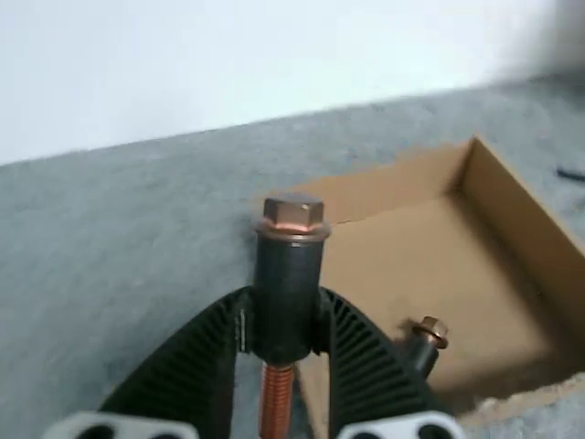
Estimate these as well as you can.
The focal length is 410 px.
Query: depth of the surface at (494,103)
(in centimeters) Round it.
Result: 38 centimeters
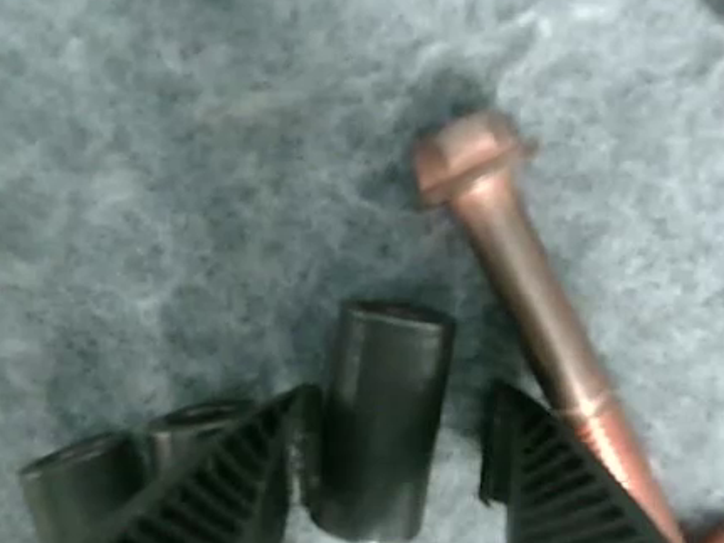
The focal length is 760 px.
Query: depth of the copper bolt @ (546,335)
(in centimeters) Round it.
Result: 11 centimeters
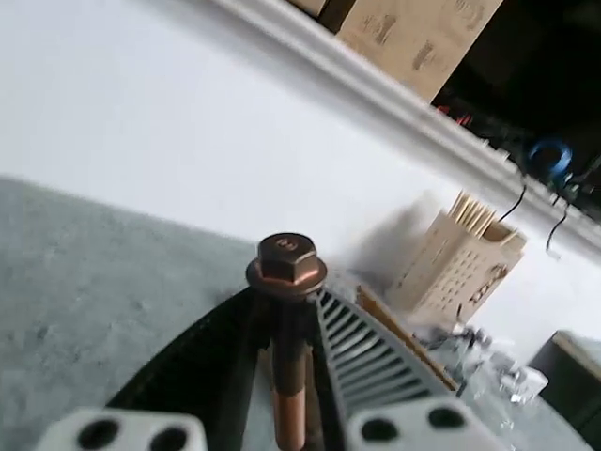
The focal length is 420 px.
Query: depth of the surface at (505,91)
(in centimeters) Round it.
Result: 94 centimeters
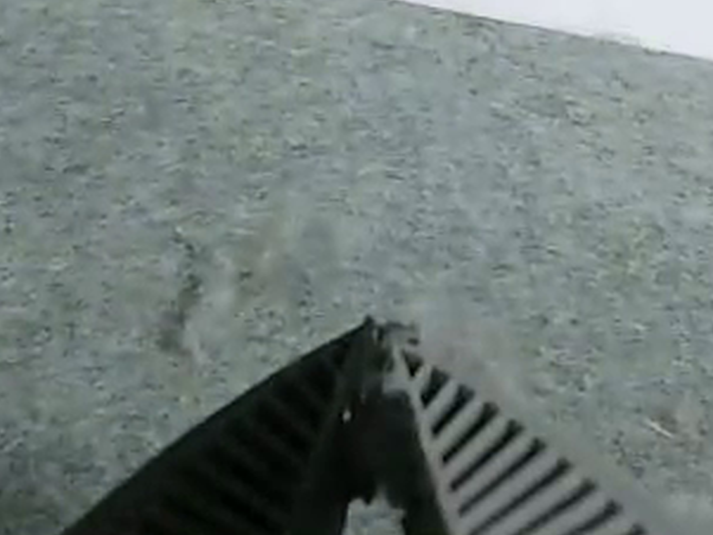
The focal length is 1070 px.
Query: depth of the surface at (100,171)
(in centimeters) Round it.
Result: 33 centimeters
